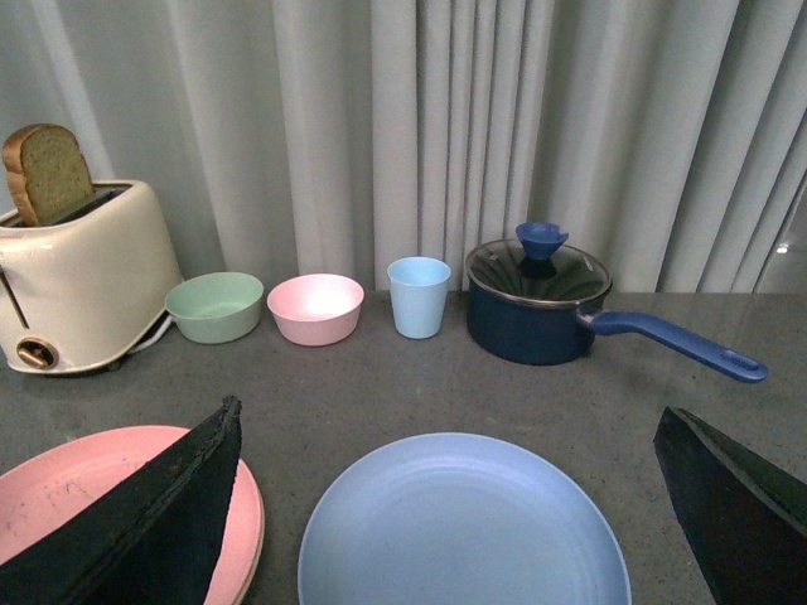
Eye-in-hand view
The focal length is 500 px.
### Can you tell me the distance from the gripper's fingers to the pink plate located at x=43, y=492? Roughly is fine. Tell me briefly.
About 429 mm straight-line.

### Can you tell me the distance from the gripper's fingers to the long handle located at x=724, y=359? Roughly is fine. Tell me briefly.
About 424 mm straight-line.

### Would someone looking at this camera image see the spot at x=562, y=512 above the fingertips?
No.

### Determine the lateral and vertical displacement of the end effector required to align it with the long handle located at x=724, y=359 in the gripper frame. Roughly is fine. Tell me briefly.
You'd move 267 mm right and 183 mm down.

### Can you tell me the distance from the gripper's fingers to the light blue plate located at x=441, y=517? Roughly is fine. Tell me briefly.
About 326 mm straight-line.

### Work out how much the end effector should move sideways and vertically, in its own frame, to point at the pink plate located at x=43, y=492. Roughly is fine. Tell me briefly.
Shift 292 mm left and 251 mm down.

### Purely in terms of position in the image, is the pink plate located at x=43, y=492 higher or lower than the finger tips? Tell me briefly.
The pink plate located at x=43, y=492 is lower in the image.

